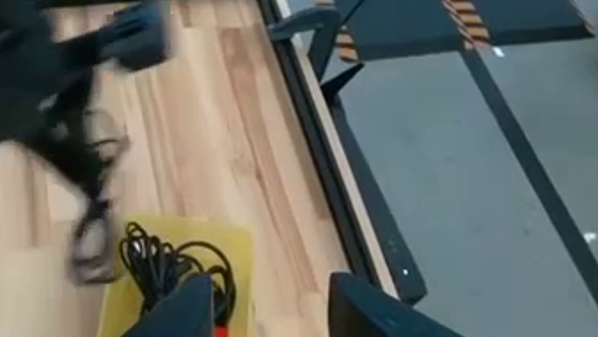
3D distance between the surface at (x=490, y=7) and the surface at (x=508, y=149) ... 0.68 m.
the surface at (x=577, y=270) distance from viewpoint ... 1.78 m.
the surface at (x=332, y=165) range from camera ... 0.67 m.
the surface at (x=552, y=45) range from camera ... 2.32 m.
the surface at (x=527, y=114) distance to camera ... 2.09 m.
deeper object, the surface at (x=508, y=149) vs the surface at (x=490, y=7) ... The surface at (x=490, y=7).
sensor-to-surface at (x=590, y=119) distance ... 2.14 m.
